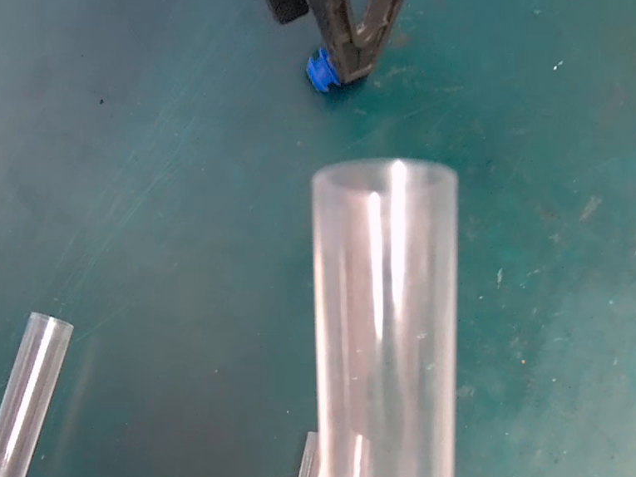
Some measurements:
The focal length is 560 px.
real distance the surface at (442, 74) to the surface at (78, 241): 6.1 inches
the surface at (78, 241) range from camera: 9.6 inches
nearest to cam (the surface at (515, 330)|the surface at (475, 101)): the surface at (515, 330)
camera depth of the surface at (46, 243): 9.8 inches
